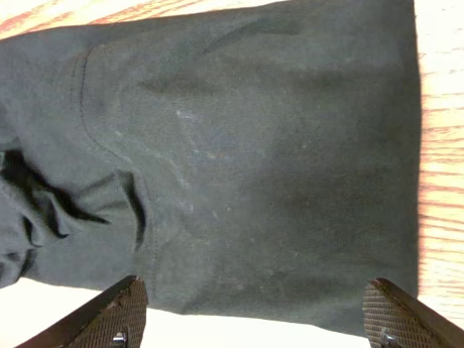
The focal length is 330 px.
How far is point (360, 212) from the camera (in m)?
0.19
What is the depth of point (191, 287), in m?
0.24
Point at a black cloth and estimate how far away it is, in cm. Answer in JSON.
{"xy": [180, 150], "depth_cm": 20.3}
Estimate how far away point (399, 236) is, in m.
0.19
